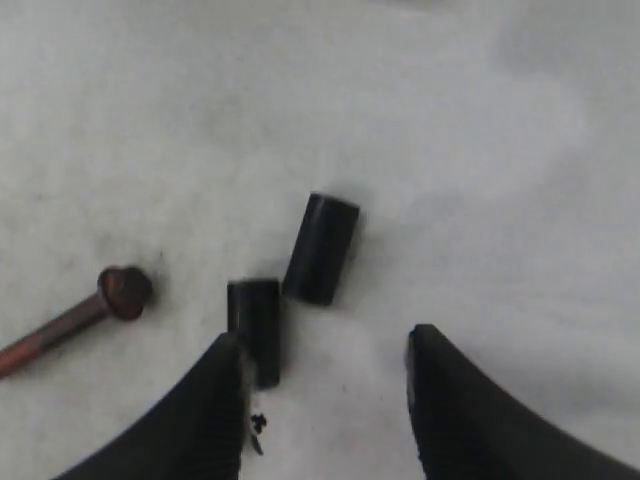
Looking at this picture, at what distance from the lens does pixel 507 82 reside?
151 mm

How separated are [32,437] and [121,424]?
34mm

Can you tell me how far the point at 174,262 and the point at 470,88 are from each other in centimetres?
11.2

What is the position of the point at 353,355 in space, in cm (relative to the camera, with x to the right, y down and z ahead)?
(0.9, 4.3, 15.6)

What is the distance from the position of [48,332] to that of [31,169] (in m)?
0.057

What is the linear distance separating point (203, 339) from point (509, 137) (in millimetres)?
117

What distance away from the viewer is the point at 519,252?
0.489 ft

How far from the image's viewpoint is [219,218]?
0.541 feet

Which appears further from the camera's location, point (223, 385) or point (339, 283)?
point (339, 283)

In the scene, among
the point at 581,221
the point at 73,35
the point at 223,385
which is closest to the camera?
the point at 223,385

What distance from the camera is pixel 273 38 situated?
16.3 cm

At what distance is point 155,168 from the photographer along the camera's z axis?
168 mm

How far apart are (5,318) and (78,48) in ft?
0.324

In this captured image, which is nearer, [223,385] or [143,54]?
[223,385]

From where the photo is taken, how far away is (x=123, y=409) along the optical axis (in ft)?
0.550

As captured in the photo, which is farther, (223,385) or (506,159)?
(506,159)

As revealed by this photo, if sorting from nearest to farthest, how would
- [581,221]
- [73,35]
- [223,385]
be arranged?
[223,385] → [581,221] → [73,35]

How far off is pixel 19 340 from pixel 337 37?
0.151 m

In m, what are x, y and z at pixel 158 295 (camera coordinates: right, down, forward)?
(-0.057, 0.026, 0.167)

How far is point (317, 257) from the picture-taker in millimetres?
145

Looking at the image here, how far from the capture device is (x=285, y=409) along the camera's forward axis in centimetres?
15.9

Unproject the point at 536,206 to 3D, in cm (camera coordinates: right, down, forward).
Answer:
(6.4, -0.4, 14.8)

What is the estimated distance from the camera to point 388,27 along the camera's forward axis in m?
0.157
